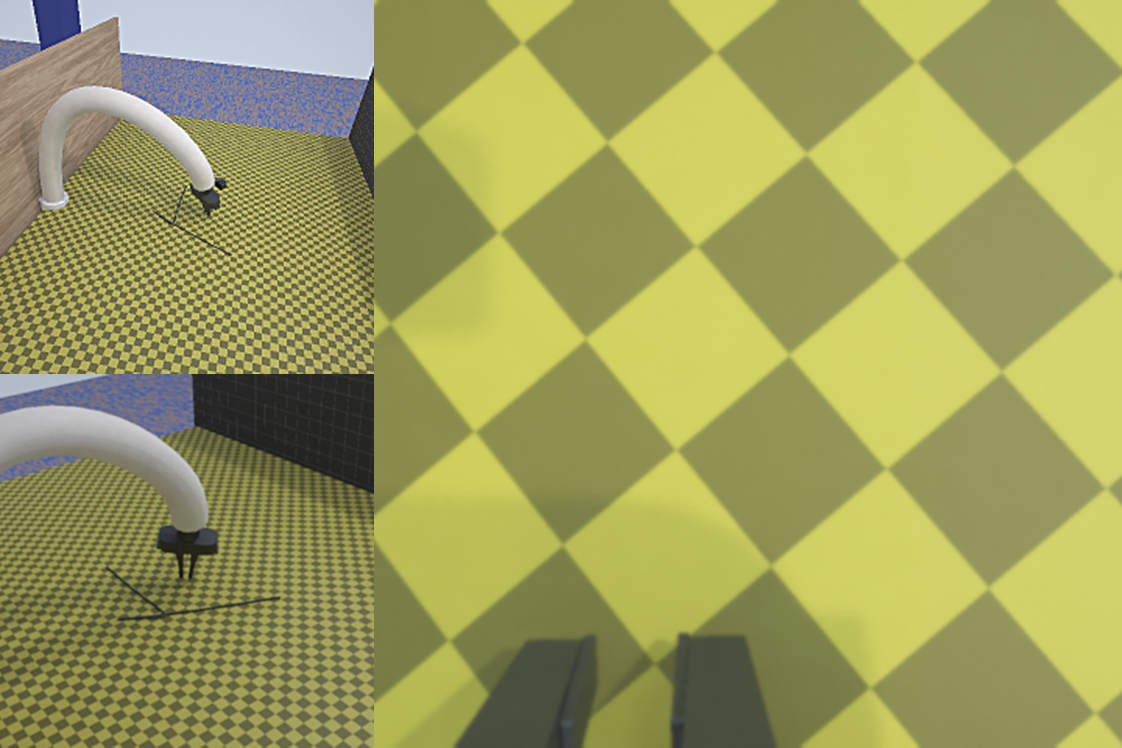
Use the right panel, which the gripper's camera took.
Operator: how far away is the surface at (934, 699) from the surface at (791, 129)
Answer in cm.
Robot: 7.5 centimeters
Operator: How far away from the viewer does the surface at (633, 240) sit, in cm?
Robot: 12.2 centimeters
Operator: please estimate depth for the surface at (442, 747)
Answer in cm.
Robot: 11.7 centimeters
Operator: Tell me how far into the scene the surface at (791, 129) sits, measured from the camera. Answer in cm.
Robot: 12.2 centimeters
